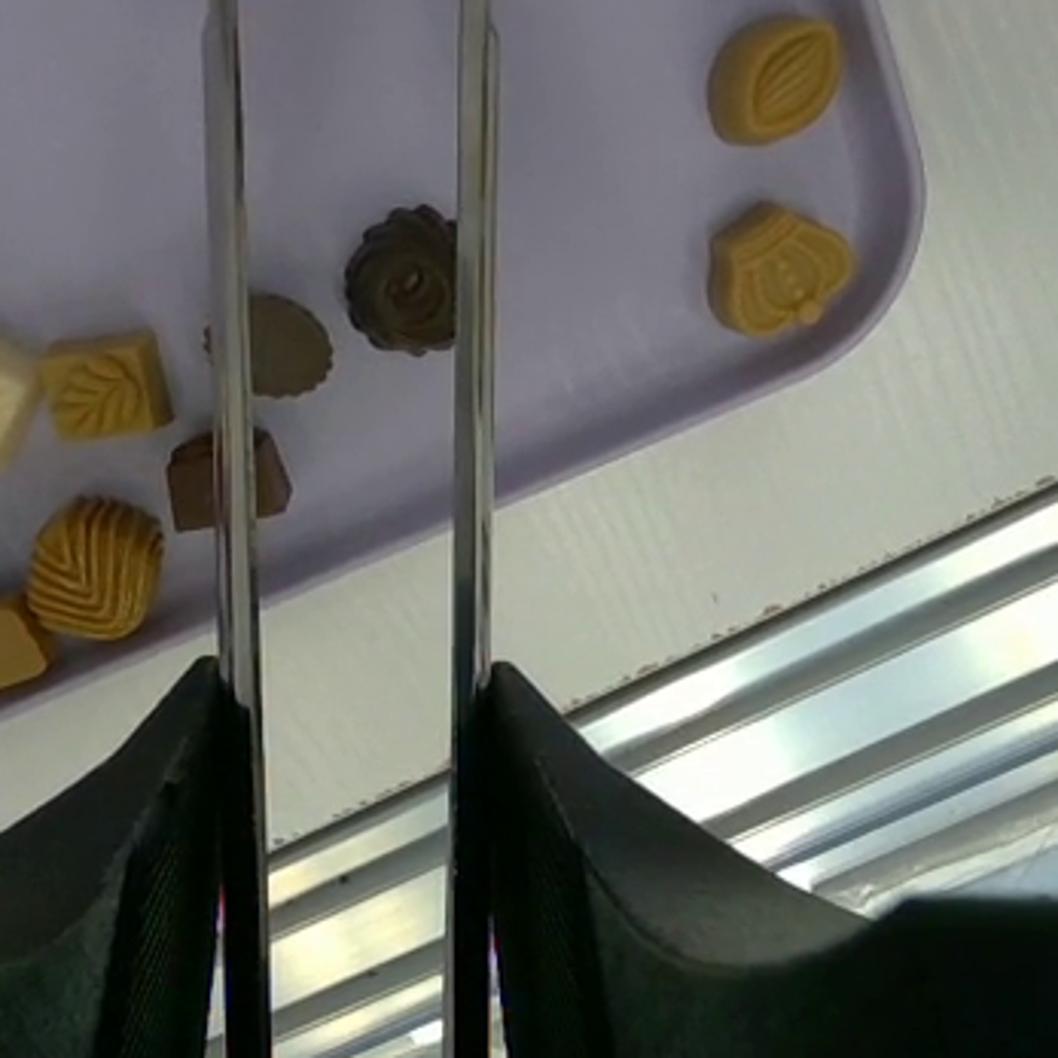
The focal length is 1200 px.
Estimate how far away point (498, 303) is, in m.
0.250
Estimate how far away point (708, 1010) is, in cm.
4.4
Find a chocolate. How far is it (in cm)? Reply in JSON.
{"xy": [400, 291], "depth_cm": 23.4}
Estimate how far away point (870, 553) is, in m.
0.272
